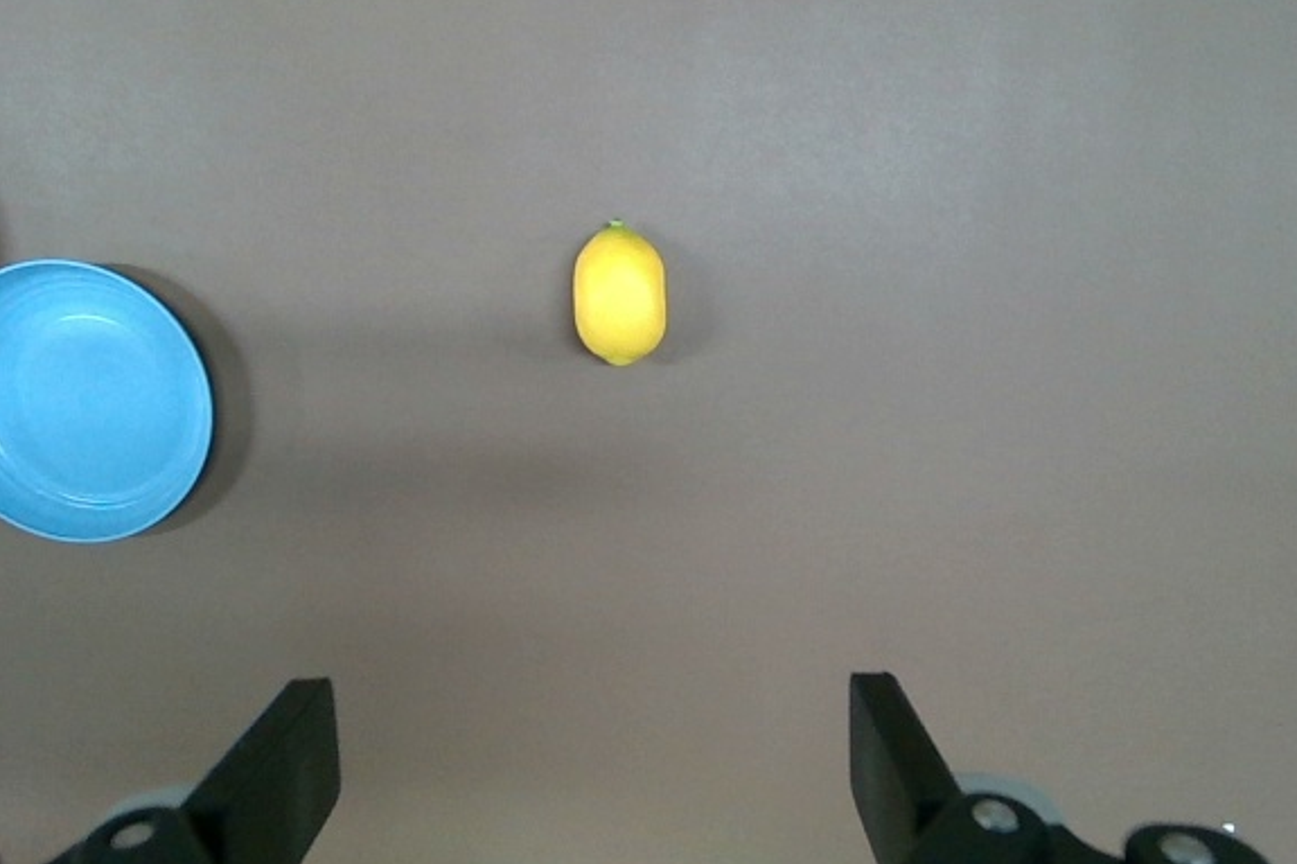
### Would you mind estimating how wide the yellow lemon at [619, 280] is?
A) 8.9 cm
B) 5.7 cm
B

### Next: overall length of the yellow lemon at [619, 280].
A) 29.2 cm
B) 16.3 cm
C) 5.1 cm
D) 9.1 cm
D

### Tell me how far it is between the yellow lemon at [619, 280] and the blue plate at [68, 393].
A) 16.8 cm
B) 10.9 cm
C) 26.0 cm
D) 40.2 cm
D

